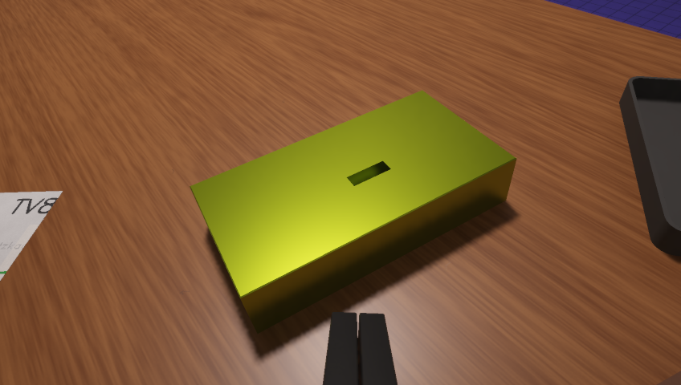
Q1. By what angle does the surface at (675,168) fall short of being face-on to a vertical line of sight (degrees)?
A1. 0

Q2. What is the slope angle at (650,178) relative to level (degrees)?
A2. 88

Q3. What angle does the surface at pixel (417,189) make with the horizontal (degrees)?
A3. 0

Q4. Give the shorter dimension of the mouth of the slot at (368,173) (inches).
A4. 0.3

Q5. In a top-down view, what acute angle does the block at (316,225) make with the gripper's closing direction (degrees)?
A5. 31

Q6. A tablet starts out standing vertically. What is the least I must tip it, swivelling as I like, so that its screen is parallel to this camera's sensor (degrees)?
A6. 45

